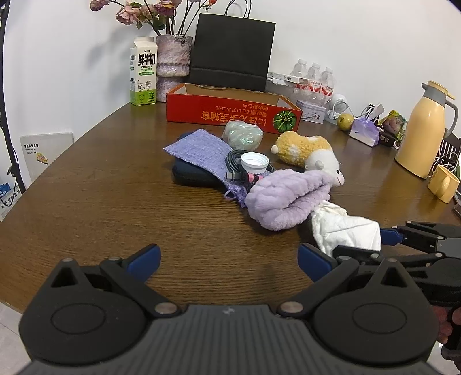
Operator: The purple knitted pouch at pixel (282, 199) width?
Robot: 64mm.
Operator: Which of these two is further from the camera: the flower vase at pixel (173, 55), the purple knitted pouch at pixel (282, 199)?
Robot: The flower vase.
Operator: distance from camera to the milk carton at pixel (143, 55)?
Robot: 528mm.
